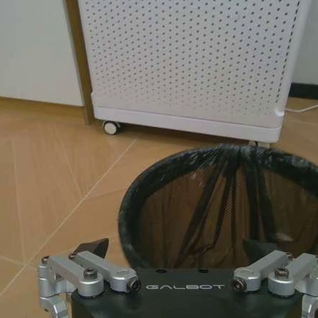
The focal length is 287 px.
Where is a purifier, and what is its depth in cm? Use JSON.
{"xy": [189, 65], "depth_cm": 72.5}
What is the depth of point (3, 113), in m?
1.102
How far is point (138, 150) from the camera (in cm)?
86.6
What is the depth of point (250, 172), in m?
0.366
